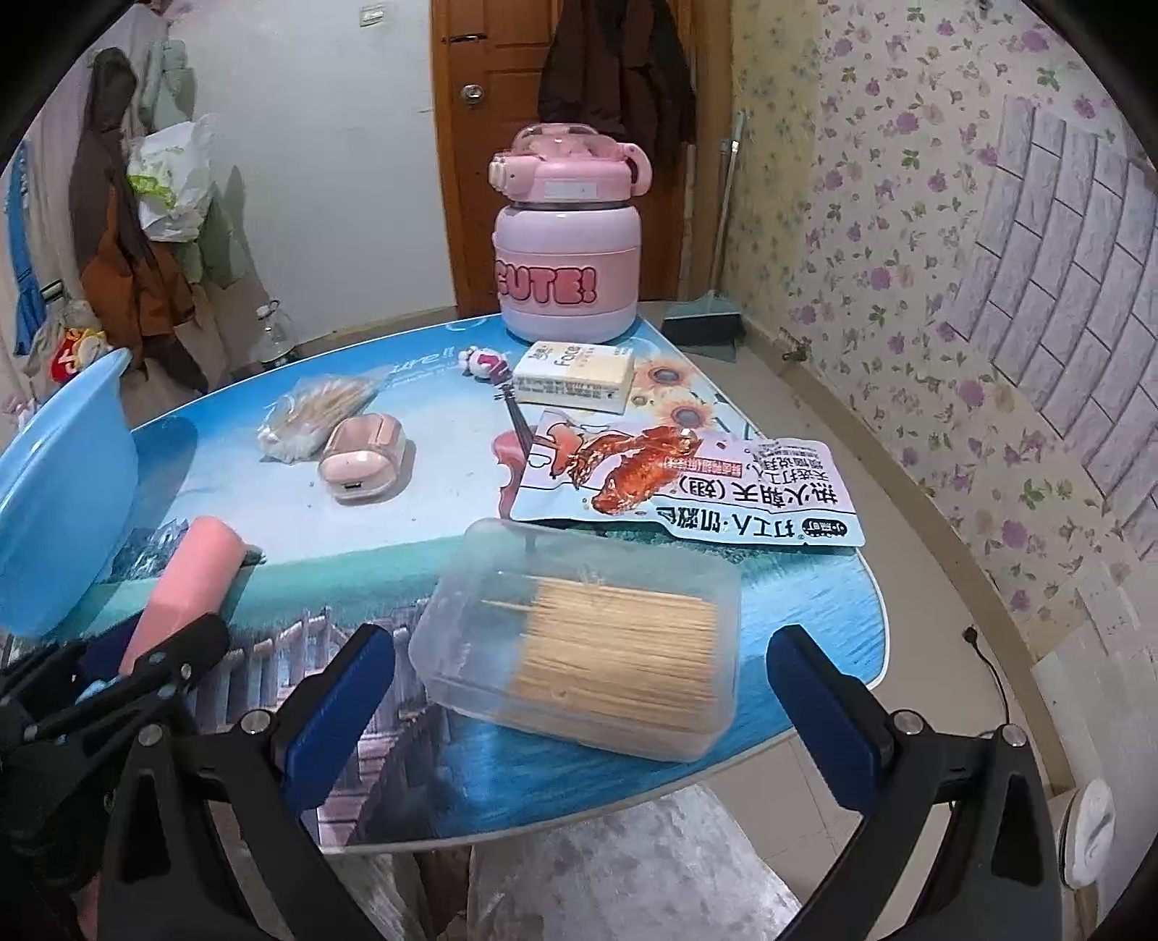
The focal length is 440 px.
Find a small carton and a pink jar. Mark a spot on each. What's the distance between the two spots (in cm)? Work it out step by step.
Small carton: pixel (580, 372), depth ≈ 23.5 cm
Pink jar: pixel (568, 275), depth ≈ 25.2 cm
Gap in the image plane ≈ 7.1 cm
Depth gap = 25.2 - 23.5 = 1.7 cm
Distance = sqrt(gap in the image plane^2 + depth gap^2) = sqrt(7.1^2 + 1.7^2) = 7.3 cm
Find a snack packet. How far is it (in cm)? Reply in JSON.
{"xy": [687, 486], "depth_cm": 18.5}
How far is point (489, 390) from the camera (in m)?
0.264
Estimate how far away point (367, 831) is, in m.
0.093
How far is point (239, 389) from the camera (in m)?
0.294
